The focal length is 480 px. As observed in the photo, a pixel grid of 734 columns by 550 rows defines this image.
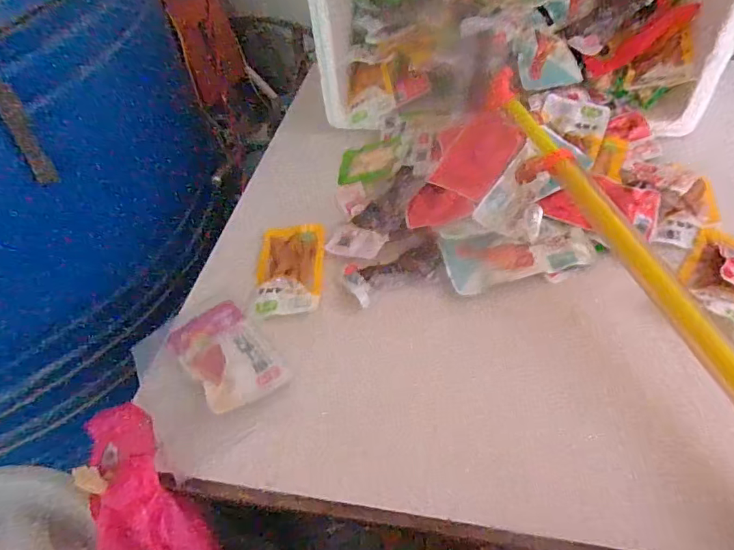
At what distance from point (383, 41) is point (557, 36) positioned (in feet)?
0.791

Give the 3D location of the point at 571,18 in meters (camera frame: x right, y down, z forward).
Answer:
(0.281, -0.352, 0.660)

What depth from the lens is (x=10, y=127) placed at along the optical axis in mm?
545

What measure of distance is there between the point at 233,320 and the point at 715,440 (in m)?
0.466

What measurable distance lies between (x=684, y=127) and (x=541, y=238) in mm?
304

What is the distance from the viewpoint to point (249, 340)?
0.500 m

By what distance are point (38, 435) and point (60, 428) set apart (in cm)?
4.2

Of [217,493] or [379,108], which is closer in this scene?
[217,493]

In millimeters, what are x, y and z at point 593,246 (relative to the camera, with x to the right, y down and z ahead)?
(254, -32, 539)

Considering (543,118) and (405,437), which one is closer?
(405,437)

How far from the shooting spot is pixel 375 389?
46.9 centimetres

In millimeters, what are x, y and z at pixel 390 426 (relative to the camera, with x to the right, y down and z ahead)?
(22, 142, 447)

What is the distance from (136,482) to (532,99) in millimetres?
609

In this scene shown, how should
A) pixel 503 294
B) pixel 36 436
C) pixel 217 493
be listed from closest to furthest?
pixel 217 493 → pixel 503 294 → pixel 36 436

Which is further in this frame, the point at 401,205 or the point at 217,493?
the point at 401,205

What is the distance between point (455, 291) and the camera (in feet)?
1.725

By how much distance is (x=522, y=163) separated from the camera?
564 millimetres

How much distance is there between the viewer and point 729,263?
485 millimetres

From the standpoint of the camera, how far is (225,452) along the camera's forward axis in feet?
1.407

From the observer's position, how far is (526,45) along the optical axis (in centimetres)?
63.0

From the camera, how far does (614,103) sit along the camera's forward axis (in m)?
0.665

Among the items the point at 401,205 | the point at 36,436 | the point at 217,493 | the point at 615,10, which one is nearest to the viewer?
the point at 217,493

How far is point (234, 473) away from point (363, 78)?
56.9 cm
